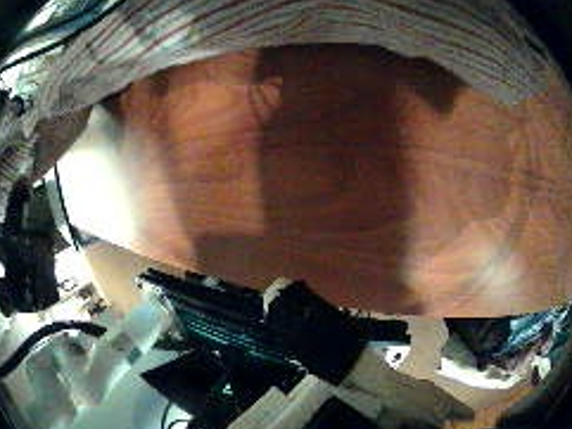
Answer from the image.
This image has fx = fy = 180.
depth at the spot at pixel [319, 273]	129 mm
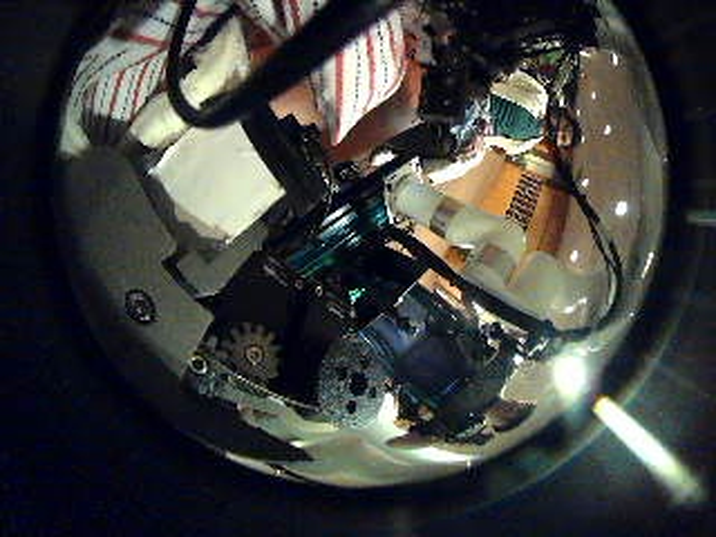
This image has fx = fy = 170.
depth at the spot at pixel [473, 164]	772 mm
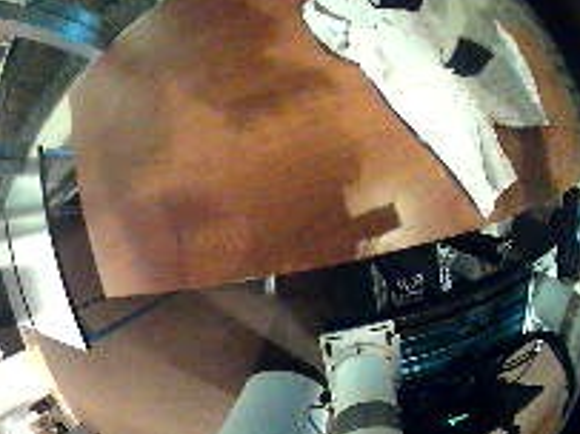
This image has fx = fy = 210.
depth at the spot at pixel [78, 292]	1321 mm
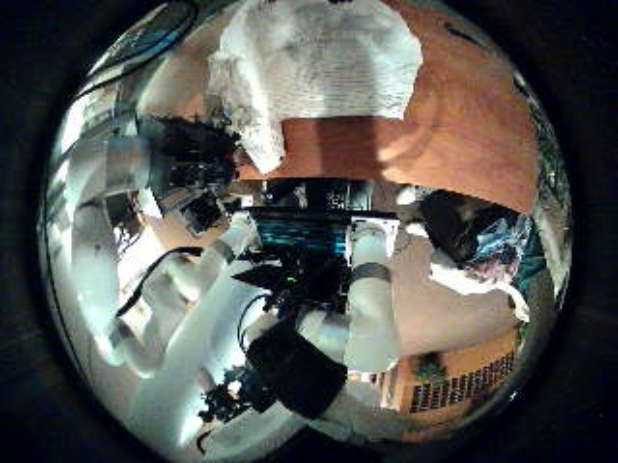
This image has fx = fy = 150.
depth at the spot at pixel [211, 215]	276 mm
